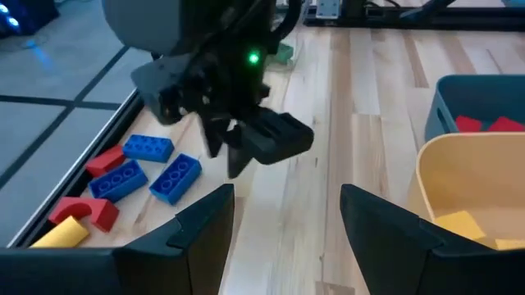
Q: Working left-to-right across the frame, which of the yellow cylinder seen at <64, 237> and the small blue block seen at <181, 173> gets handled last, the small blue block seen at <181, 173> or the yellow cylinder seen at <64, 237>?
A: the small blue block
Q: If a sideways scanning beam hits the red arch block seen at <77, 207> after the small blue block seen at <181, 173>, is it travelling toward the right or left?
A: left
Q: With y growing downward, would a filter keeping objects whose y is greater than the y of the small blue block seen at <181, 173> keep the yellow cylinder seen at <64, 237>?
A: yes
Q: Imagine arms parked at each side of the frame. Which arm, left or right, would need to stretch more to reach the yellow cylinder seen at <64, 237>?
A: right
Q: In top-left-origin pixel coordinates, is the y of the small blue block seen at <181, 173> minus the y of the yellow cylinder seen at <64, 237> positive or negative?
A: negative
